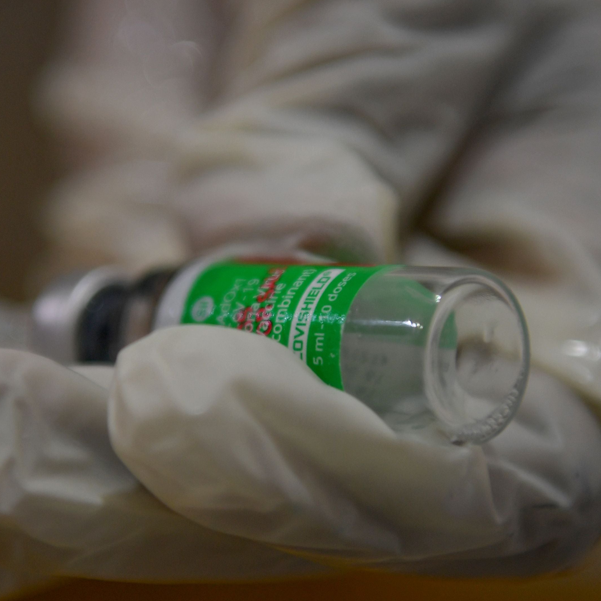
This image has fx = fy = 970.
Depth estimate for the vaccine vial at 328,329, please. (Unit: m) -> It's roughly 0.100 metres from the lens.
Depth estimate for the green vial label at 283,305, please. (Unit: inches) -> It's about 4.1 inches away.
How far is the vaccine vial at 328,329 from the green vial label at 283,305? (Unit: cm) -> The distance is about 0.6 centimetres.
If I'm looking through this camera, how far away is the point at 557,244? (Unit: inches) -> Roughly 5.1 inches from the viewpoint.
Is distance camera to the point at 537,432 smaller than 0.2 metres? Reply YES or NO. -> YES
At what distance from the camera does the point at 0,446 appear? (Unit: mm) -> It's 92 millimetres away.
